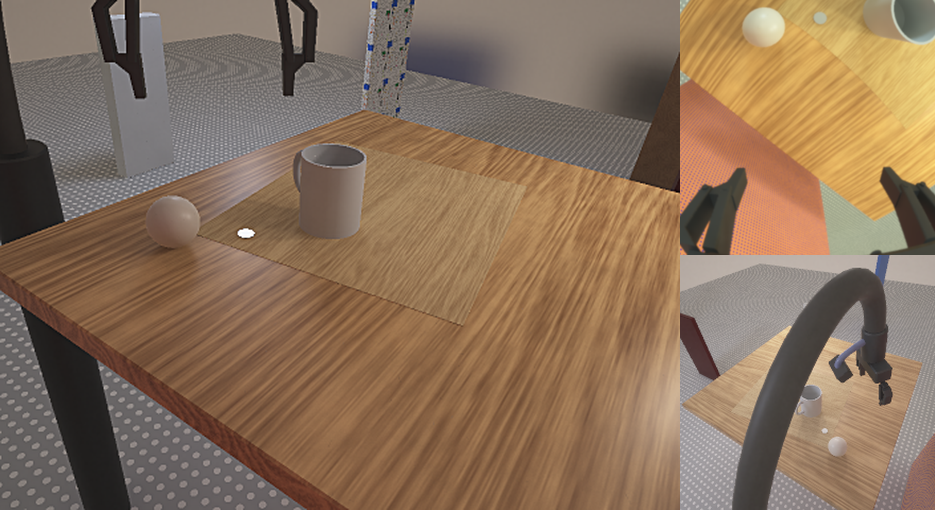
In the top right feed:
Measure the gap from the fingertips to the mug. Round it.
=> 0.28 metres
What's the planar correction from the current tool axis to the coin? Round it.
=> right by 0.02 metres, up by 0.15 metres
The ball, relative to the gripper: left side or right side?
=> left
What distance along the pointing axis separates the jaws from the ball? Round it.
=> 0.12 metres
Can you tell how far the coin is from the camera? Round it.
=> 0.21 metres
